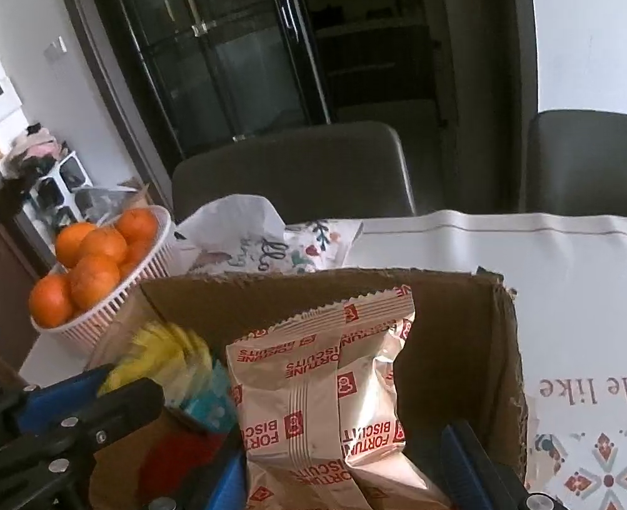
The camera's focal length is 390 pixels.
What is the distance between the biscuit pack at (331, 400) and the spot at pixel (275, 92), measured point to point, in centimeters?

144.0 centimeters.

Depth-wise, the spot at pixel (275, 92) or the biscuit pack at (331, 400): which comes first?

The biscuit pack at (331, 400).

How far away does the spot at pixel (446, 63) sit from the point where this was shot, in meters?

1.264 meters.

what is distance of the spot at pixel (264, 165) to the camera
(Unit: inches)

21.3 inches.

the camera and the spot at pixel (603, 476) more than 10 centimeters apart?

Yep.

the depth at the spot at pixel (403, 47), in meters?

2.636 meters.

